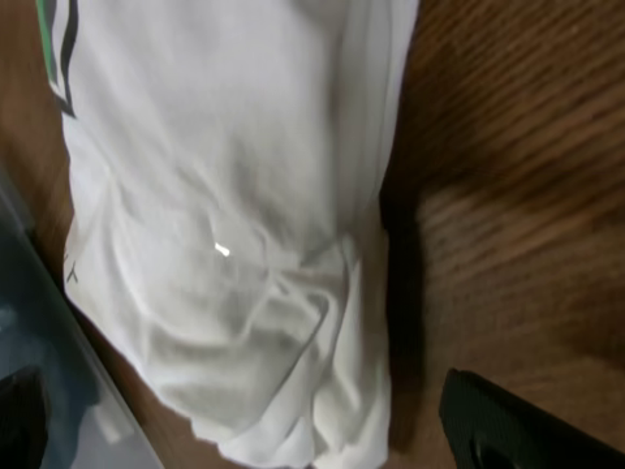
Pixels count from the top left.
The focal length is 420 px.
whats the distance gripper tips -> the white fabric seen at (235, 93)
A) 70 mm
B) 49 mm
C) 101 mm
A
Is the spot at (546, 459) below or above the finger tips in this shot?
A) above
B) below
B
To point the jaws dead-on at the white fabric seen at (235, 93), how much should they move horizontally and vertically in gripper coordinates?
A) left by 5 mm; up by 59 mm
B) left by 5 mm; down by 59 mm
A
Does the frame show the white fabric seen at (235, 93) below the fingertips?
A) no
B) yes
A
